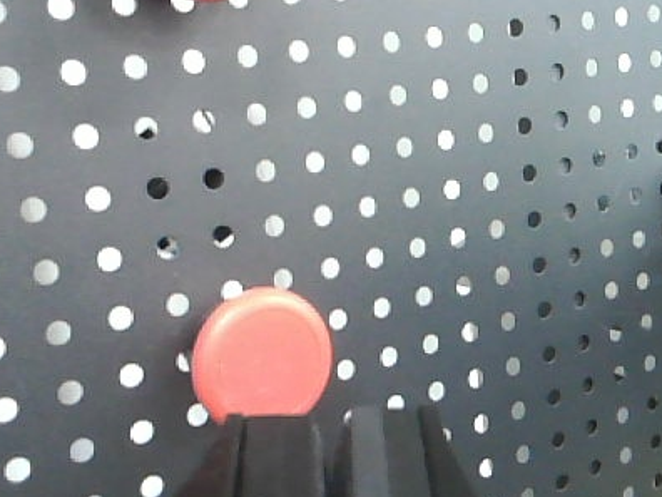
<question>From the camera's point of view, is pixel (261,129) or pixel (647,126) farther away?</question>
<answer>pixel (647,126)</answer>
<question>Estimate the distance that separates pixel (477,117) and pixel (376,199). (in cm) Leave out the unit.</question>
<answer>4.6</answer>
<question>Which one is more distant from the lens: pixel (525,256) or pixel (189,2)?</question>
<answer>pixel (525,256)</answer>
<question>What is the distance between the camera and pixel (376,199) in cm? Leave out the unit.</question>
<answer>25.4</answer>
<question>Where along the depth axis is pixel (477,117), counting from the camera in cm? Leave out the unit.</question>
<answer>26.9</answer>
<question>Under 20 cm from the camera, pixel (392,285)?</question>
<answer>No.</answer>
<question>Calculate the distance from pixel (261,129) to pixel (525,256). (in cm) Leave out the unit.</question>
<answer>10.8</answer>
